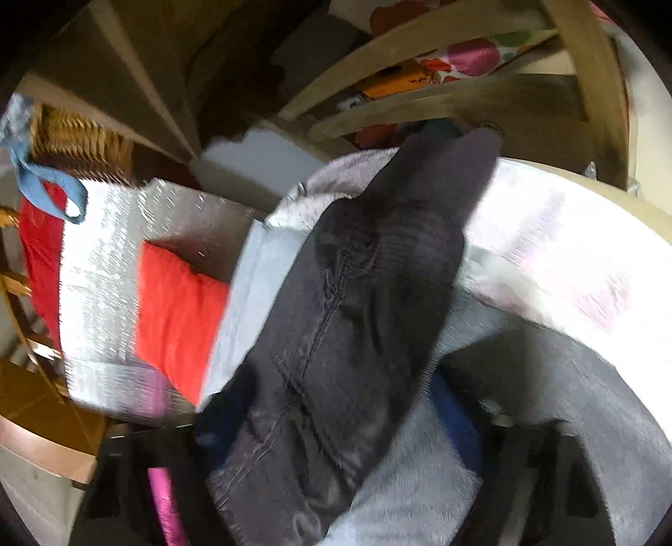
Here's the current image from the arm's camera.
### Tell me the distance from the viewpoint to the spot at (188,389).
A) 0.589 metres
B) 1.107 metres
A

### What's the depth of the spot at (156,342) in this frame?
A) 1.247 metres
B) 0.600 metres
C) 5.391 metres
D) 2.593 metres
B

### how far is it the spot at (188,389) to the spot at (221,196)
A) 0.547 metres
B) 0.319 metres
A

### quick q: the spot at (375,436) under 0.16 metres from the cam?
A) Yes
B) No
A

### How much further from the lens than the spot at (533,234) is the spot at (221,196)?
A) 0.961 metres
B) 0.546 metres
B

